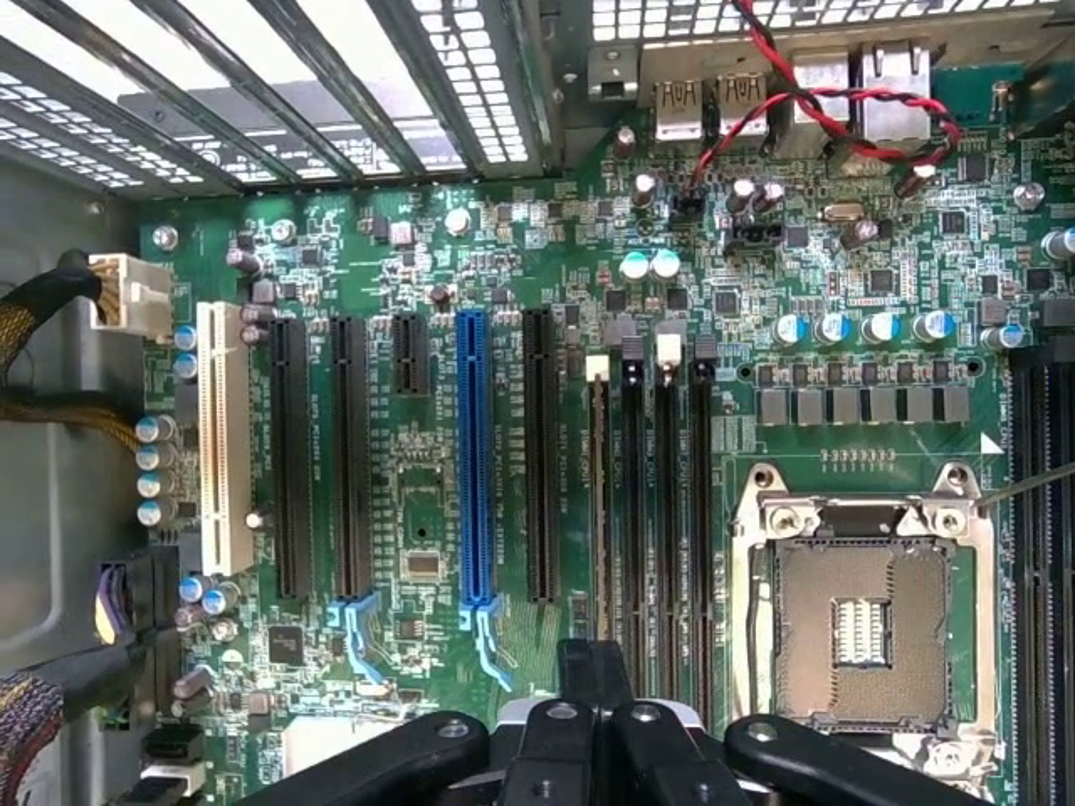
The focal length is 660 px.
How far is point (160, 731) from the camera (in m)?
0.22
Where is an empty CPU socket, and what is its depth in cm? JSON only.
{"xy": [855, 632], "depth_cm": 20.1}
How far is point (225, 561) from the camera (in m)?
0.20
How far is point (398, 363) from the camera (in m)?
0.20
